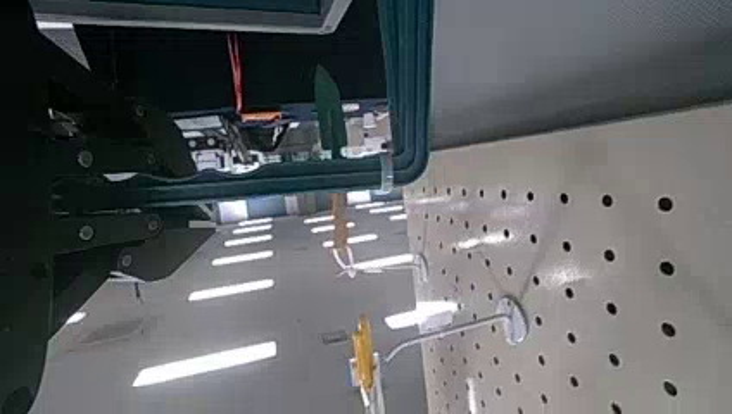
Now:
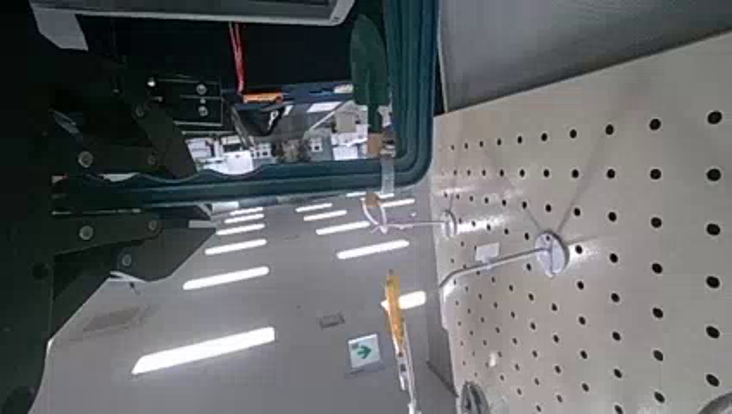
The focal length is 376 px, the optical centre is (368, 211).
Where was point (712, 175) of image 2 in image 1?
[665, 268]
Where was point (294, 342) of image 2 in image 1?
[295, 359]
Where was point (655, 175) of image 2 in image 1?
[609, 256]
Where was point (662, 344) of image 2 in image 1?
out of view
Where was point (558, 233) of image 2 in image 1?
[519, 300]
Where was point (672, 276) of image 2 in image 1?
[628, 373]
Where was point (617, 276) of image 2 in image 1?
[575, 359]
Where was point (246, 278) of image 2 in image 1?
[250, 290]
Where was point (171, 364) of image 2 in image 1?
[171, 378]
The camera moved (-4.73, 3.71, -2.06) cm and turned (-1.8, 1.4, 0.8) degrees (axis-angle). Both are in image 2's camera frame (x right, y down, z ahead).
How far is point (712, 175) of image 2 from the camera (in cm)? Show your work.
Same point in image 1: (665, 268)
Lens distortion: small
With the camera's turn undone = (665, 268) rotated by (1.8, -1.4, -0.8) degrees = (650, 251)
Parallax in y = 251 - 175 = 76 px
Pixels from centre = 251 - 211 = 40 px
Depth = (focal length · move down - pixels from centre · move ahead) / parallax = (376 · 3.71 - 40 · (-2.06)) / 76 = (1394.96 - (-82.4)) / 76 = 1477.36 / 76 = 19.4 cm
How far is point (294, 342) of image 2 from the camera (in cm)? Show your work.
Same point in image 1: (295, 359)
Lens distortion: small
With the camera's turn undone = (295, 359) rotated by (1.8, -1.4, -0.8) degrees = (288, 347)
Parallax in x = 288 - 294 = -6 px, too small to triangulate
Depth by eye ≈ 347.2 cm
